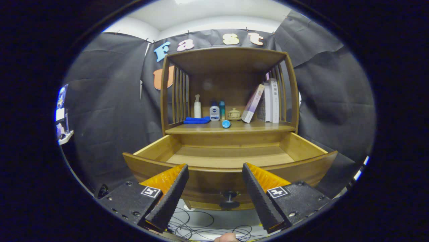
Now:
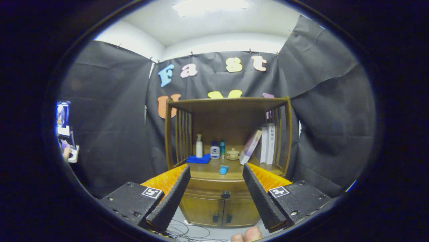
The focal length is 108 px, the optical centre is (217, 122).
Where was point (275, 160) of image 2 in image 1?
[281, 118]
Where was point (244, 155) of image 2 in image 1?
[247, 112]
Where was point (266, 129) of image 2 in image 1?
[268, 85]
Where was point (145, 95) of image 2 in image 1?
[140, 71]
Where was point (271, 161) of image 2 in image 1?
[277, 119]
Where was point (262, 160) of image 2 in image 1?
[267, 119]
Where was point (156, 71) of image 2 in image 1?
[152, 49]
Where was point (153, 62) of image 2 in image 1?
[149, 42]
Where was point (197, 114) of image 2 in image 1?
[195, 76]
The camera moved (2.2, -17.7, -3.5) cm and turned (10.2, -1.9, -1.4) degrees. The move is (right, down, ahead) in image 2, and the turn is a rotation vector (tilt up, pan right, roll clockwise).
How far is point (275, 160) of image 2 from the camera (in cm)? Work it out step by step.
Same point in image 1: (281, 118)
Lens distortion: too large to triangulate
Estimated depth: about 51.0 cm
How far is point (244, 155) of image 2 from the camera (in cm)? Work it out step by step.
Same point in image 1: (247, 112)
Lens distortion: too large to triangulate
Estimated depth: about 58.8 cm
